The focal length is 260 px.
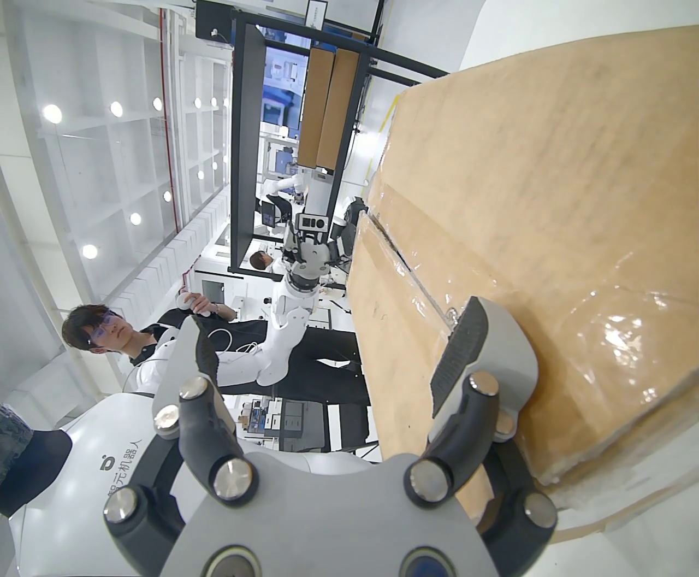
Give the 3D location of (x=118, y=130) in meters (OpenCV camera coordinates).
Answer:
(-3.649, -2.523, 3.904)

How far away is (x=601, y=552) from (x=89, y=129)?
18.353 feet

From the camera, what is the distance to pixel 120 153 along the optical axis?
4024 millimetres

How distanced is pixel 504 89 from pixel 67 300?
491.1 centimetres

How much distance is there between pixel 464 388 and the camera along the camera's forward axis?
0.240 ft

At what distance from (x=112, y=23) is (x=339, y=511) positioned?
19.534 ft

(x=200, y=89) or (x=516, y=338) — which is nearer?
(x=516, y=338)

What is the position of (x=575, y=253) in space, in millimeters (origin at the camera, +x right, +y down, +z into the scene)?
(68, -10, 76)

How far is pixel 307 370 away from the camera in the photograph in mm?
1019

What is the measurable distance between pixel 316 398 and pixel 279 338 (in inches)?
18.88

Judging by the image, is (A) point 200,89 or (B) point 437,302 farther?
(A) point 200,89

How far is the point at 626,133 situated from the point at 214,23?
457.0 cm

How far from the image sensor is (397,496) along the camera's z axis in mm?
56

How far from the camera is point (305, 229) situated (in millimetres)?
505

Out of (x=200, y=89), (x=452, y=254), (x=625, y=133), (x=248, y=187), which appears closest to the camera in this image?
(x=625, y=133)

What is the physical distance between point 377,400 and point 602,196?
19.4 centimetres

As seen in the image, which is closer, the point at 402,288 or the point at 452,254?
the point at 452,254

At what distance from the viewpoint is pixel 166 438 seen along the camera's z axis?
70 mm

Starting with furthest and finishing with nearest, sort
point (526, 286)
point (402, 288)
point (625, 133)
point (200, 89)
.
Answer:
point (200, 89) → point (402, 288) → point (526, 286) → point (625, 133)

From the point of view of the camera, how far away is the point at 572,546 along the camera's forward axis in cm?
20.1

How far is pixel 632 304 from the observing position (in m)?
0.06

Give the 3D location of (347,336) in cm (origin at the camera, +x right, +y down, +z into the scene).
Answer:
(-0.3, 21.6, 116.1)

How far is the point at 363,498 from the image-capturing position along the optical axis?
0.06m
